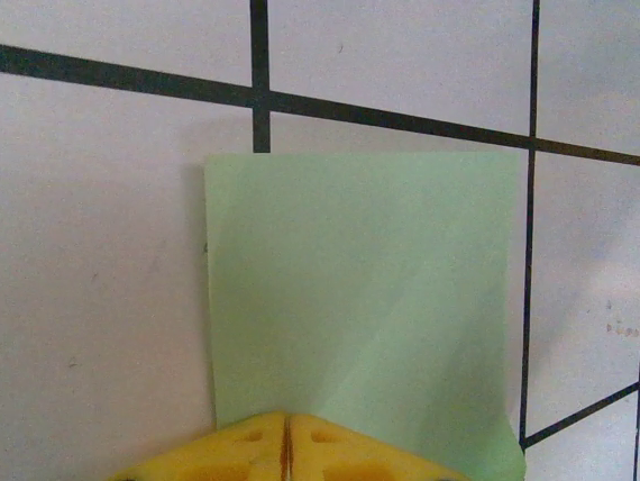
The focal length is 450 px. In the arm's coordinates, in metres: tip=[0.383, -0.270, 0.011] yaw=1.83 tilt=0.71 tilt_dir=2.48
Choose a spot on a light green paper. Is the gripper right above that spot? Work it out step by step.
Light green paper: at (356, 266)
Spot straight below the gripper: (281, 431)
Error right in the picture ≈ 0.020 m
Error up in the picture ≈ 0.035 m
Picture right, in the arm's axes = (cos(yaw), sin(yaw)) = (cos(1.83), sin(1.83)) = (-0.256, 0.967)
Picture up, in the arm's axes = (-sin(yaw), cos(yaw)) = (-0.967, -0.256)
Move = error right × picture right + error up × picture up = 0.020 × (-0.256, 0.967) + 0.035 × (-0.967, -0.256) = (-0.039, 0.010) m
New position = tip + move = (0.383, -0.270) + (-0.039, 0.010) = (0.344, -0.260) m
Distance to move = √((-0.039)² + 0.010²) = 0.040 m
Lined up (within 0.02 m)? 0.040 ≥ 0.02, so no
